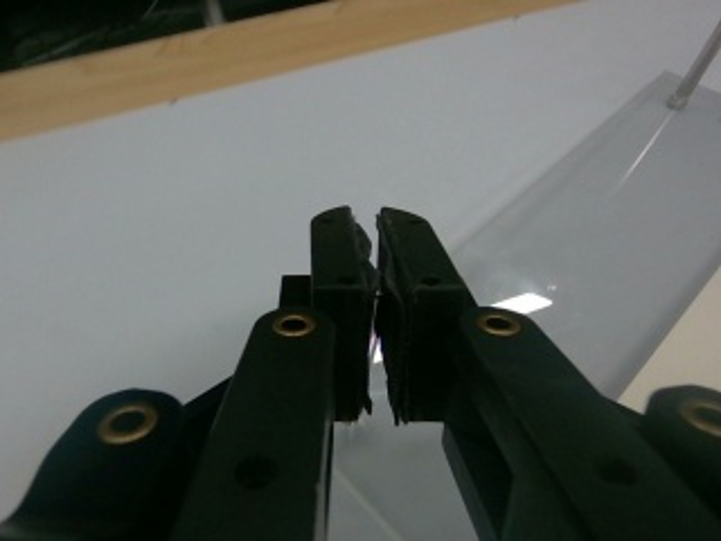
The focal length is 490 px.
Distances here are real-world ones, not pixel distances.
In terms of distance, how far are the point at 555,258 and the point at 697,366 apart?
57 millimetres

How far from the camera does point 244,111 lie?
0.24m

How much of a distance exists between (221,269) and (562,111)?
0.18m

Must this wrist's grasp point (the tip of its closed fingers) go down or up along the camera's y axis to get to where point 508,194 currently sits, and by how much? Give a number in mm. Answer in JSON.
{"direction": "up", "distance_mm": 27}

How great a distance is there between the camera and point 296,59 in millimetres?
300

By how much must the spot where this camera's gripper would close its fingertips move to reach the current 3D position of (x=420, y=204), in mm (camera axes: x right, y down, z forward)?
(26, -23, 98)

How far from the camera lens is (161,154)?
8.71 inches

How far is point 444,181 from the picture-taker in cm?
21.4

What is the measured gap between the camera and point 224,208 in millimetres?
202

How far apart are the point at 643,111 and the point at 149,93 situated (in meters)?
0.26

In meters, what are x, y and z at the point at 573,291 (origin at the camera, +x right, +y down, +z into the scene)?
(0.077, 0.008, 0.182)

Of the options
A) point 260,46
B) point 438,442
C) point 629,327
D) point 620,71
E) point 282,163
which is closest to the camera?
point 438,442

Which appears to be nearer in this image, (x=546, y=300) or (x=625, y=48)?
(x=546, y=300)

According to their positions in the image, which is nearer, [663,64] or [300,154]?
[300,154]

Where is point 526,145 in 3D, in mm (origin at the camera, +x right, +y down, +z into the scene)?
(76, -57, 229)

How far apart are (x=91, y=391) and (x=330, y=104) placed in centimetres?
16.8

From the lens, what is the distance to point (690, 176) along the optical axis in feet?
0.72

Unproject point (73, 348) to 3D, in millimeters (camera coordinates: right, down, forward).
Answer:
(-99, 27, 162)

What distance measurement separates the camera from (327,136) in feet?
0.76

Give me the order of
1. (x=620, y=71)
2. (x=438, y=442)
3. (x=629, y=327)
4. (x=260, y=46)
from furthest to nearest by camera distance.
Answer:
(x=260, y=46) → (x=620, y=71) → (x=629, y=327) → (x=438, y=442)

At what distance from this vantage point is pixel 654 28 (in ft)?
0.95

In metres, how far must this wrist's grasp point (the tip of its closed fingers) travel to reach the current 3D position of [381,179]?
0.11

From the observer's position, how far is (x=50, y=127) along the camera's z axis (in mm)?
254

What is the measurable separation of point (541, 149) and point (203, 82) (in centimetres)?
19.3

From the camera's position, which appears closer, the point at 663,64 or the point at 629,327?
the point at 629,327

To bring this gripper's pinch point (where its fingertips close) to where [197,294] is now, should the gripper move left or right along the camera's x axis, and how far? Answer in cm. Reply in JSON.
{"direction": "left", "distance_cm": 5.9}

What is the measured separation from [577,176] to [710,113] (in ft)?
0.29
